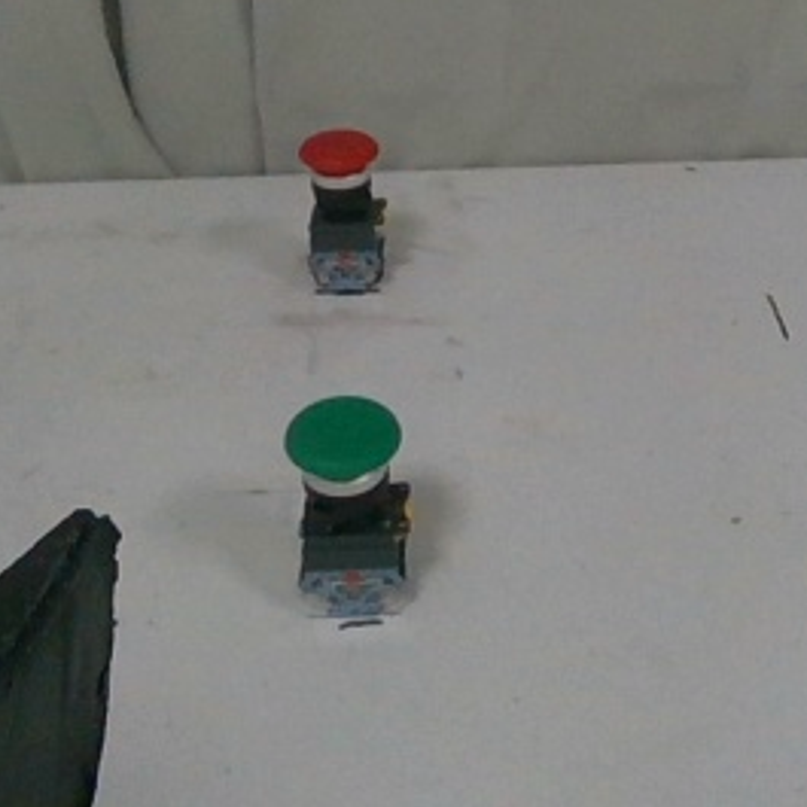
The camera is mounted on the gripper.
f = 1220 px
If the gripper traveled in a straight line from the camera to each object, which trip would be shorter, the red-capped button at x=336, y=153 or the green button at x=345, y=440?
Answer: The green button.
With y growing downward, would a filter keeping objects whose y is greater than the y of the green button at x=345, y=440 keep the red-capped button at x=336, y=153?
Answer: No.
